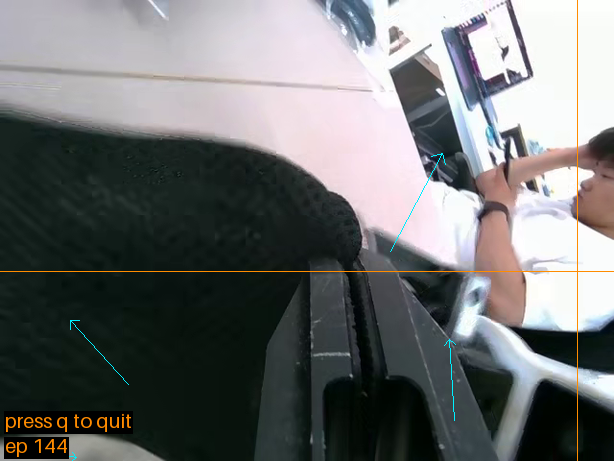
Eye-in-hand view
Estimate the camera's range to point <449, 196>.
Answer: 36.7 inches
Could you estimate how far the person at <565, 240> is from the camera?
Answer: 33.1 inches
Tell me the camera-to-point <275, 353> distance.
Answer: 2.5 inches
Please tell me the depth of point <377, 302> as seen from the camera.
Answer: 2.8 inches
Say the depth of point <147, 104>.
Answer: 8.6 inches
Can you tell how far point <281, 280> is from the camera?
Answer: 3.8 inches
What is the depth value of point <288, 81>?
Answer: 13.6 inches
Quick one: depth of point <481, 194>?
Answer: 38.4 inches
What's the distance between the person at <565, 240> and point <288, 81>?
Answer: 31.3 inches
